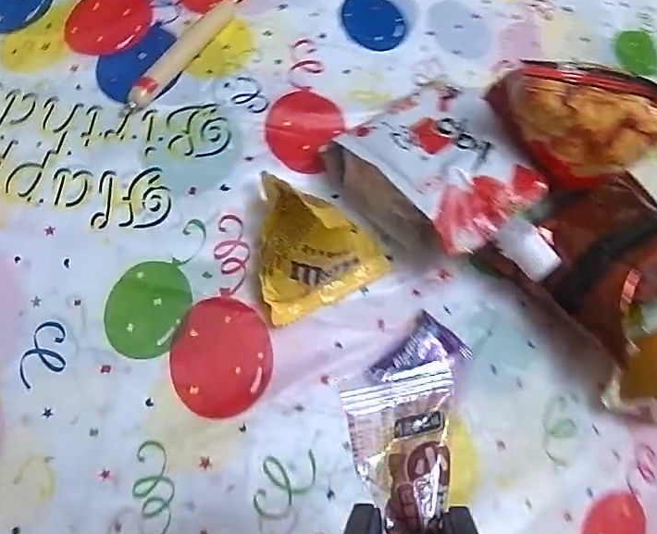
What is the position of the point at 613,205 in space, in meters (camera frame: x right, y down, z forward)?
(0.129, -0.031, 0.297)

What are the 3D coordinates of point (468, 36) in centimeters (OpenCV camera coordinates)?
(7.5, -13.2, 37.0)

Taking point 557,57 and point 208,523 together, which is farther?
point 557,57

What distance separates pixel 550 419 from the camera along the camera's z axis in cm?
28.4

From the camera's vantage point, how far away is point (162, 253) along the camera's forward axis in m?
0.281

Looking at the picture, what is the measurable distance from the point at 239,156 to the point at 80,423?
13.4 centimetres

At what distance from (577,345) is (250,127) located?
181 millimetres

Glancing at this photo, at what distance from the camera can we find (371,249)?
0.966 feet

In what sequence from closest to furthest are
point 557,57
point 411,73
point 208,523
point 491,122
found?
1. point 208,523
2. point 491,122
3. point 411,73
4. point 557,57

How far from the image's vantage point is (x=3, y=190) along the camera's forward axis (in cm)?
27.8

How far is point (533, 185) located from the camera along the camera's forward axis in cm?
29.7

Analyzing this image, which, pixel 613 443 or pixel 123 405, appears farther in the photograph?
pixel 613 443

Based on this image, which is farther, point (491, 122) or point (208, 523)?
point (491, 122)

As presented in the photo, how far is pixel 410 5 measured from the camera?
1.216 feet

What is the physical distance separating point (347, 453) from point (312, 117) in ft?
0.511

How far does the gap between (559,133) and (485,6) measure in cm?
14.9

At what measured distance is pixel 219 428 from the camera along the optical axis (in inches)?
10.10

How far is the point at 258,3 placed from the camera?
348 mm

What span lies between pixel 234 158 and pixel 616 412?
0.684 ft

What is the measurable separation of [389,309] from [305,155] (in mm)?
81

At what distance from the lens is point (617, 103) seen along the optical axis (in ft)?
0.894

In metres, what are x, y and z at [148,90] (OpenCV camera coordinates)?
(-0.083, -0.082, 0.303)

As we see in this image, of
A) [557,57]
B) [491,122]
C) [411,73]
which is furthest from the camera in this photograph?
[557,57]
